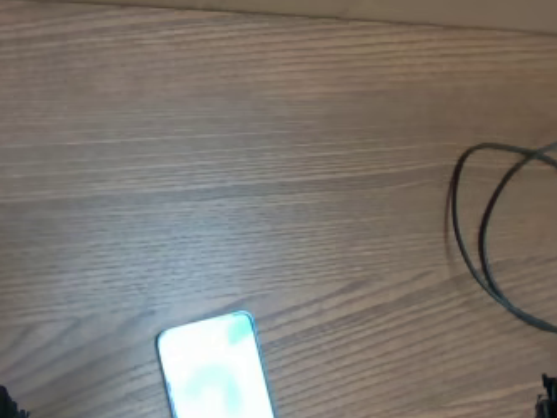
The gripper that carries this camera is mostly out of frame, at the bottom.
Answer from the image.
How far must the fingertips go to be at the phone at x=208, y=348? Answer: 0.330 m
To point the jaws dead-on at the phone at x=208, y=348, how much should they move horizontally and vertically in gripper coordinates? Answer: 0.057 m left, then 0.197 m down
